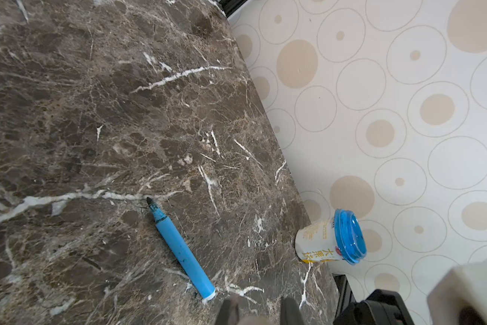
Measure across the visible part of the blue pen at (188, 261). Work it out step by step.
True span ≈ 12.1 cm
Edge pixels: (147, 198), (212, 298)
Apparent span = √((212 - 147)² + (298 - 198)²) = 119 px
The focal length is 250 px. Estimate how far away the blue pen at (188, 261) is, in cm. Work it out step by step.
Distance from the camera = focal length × true span / apparent span = 250 × 12.1 / 119 = 25.4 cm
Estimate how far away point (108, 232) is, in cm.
21.9
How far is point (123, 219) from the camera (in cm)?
23.4
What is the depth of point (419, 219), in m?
0.569
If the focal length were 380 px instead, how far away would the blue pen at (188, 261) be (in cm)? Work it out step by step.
Distance from the camera = focal length × true span / apparent span = 380 × 12.1 / 119 = 38.6 cm
